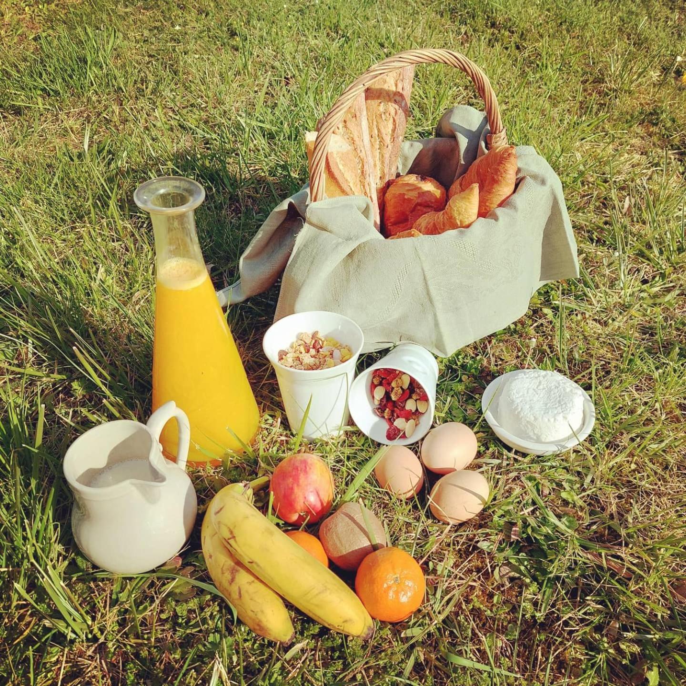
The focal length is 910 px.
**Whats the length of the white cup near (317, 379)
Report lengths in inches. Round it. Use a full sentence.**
The longest visible dimension of the white cup near (317, 379) is 5 in.

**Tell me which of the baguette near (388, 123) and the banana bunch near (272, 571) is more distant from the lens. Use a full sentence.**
From the camera's viewpoint, the farther of the baguette near (388, 123) and the banana bunch near (272, 571) is the baguette.

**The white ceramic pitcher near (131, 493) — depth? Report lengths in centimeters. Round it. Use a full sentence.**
Seen from the camera, the white ceramic pitcher near (131, 493) lies at a depth of 77 cm.

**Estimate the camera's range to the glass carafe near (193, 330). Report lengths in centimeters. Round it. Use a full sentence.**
The glass carafe near (193, 330) appears at a camera distance of 85 cm.

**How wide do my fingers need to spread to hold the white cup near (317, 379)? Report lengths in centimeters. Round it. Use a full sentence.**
The breadth of the white cup near (317, 379) is about 8 cm.

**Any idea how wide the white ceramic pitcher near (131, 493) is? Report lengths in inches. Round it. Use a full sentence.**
A grasp on the white ceramic pitcher near (131, 493) requires a jaw opening of about 4 in.

